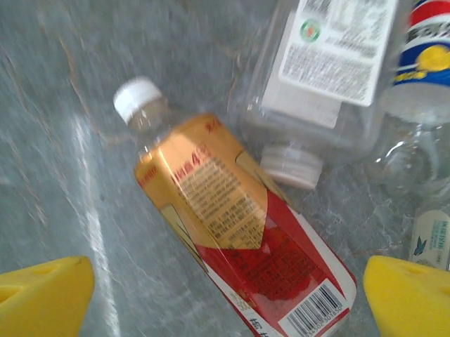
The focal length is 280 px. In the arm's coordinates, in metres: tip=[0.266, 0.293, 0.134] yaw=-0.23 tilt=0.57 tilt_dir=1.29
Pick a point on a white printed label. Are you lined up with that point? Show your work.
White printed label: at (336, 45)
Spot straight below the gripper: (225, 244)
Gap right in the image ≈ 0.069 m
Gap up in the image ≈ 0.119 m
Image right, in the arm's axes = (cos(yaw), sin(yaw)) = (cos(-0.23), sin(-0.23)) = (0.974, -0.228)
Image up, in the arm's axes = (-sin(yaw), cos(yaw)) = (0.228, 0.974)
Move = gap right × image right + gap up × image up = 0.069 × (0.974, -0.228) + 0.119 × (0.228, 0.974) = (0.094, 0.100) m
New position = tip + move = (0.266, 0.293) + (0.094, 0.100) = (0.360, 0.393) m
Length of the move = √(0.094² + 0.100²) = 0.137 m
Lined up (within 0.02 m)? 0.137 ≥ 0.02, so no
